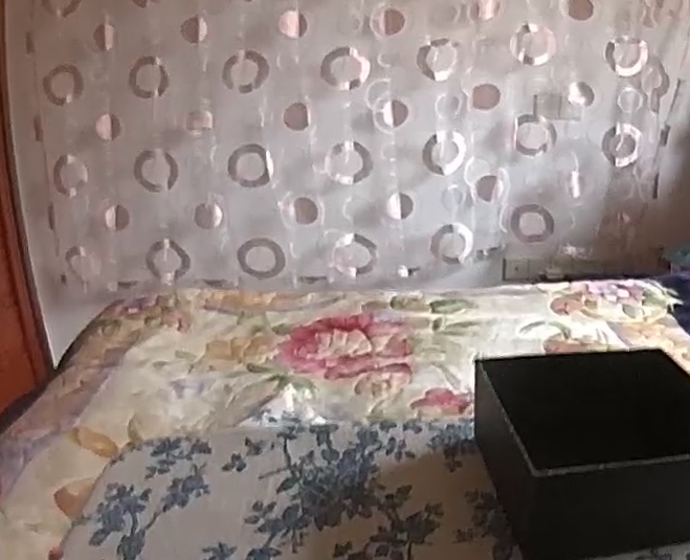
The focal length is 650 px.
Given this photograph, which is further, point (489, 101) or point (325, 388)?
point (489, 101)

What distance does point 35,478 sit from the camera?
0.766 metres

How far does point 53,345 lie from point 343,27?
151.2 cm

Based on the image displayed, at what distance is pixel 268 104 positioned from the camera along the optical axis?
2.085m

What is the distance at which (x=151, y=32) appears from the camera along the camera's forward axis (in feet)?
6.566

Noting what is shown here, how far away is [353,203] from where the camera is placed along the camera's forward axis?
2.189 m

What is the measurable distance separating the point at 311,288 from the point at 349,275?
0.137 m

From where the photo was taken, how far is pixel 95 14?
1.970 metres

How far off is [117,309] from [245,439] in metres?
1.141

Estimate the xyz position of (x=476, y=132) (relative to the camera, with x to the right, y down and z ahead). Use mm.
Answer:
(422, -512, 2124)

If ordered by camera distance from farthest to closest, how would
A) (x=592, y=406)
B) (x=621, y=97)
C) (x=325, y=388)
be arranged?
(x=621, y=97) > (x=325, y=388) > (x=592, y=406)

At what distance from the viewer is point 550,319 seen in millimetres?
1327

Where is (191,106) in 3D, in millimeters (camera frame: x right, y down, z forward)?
(-521, -598, 2078)

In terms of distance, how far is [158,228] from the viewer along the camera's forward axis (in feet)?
7.186

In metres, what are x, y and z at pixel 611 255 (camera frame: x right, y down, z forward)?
(0.947, -0.117, 2.197)

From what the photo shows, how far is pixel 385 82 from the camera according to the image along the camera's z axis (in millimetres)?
2071

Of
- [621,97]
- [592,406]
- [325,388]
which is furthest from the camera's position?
[621,97]

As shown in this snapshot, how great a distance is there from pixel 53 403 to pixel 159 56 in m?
1.379

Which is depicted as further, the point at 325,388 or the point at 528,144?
the point at 528,144

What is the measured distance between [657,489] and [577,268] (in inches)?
80.84

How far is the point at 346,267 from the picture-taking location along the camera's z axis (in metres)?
2.247

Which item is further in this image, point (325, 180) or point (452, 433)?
point (325, 180)

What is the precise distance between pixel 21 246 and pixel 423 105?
52.64 inches
